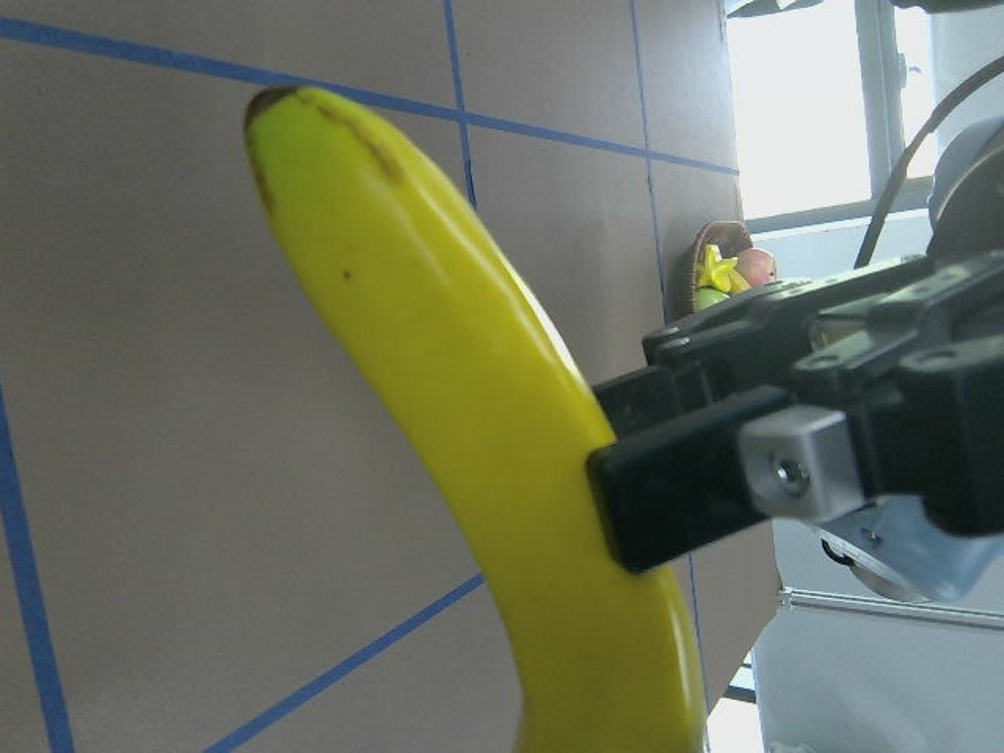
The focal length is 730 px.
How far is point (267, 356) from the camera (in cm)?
46.1
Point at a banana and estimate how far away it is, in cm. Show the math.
Pixel: (396, 259)
Endpoints: (418, 449), (580, 373)
Apparent size = sqrt((580 - 418)**2 + (449 - 373)**2) = 179 px
True size ~ 3.4 cm
Depth = focal length * true size / apparent size = 730 * 3.4 / 179 = 13.9 cm
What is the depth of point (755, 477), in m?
0.133
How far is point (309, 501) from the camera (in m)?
0.485
